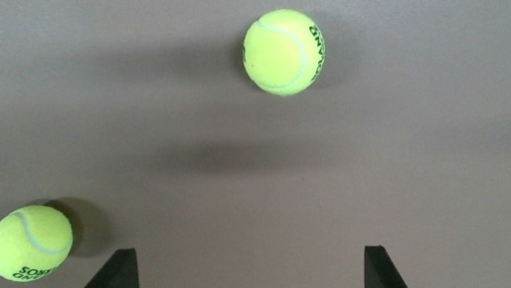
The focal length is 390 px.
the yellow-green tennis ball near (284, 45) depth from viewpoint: 28.6 cm
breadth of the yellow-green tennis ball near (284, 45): 6.3 cm
